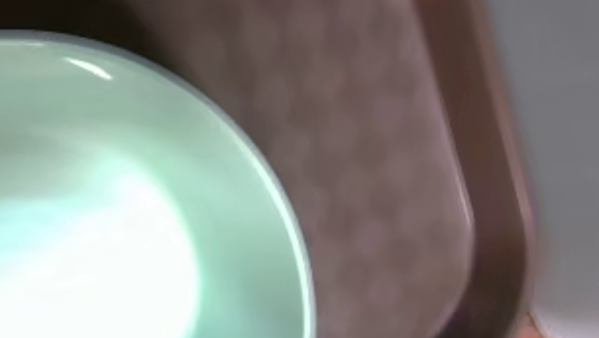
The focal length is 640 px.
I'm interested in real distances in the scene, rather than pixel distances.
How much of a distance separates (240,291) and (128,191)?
3.7cm

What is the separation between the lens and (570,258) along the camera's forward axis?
21.7 centimetres

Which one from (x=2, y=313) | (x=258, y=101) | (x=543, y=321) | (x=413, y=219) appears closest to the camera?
(x=2, y=313)

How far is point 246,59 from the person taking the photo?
187 millimetres

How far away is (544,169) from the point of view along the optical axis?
215 mm

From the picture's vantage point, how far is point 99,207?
153 mm

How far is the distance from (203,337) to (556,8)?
0.136 m

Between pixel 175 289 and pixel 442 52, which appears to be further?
pixel 442 52

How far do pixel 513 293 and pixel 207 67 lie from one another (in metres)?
0.127

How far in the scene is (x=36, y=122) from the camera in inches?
5.62

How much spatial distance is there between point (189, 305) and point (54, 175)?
1.87 inches

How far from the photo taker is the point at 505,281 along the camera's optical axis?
22.3cm

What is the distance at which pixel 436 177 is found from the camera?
21.8cm

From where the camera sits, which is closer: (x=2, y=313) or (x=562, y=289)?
(x=2, y=313)

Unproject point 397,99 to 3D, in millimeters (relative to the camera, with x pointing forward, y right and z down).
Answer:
(211, 31, -22)

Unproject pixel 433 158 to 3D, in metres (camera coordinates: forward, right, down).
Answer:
(0.217, 0.043, -0.004)

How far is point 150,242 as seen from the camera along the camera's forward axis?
0.158 meters
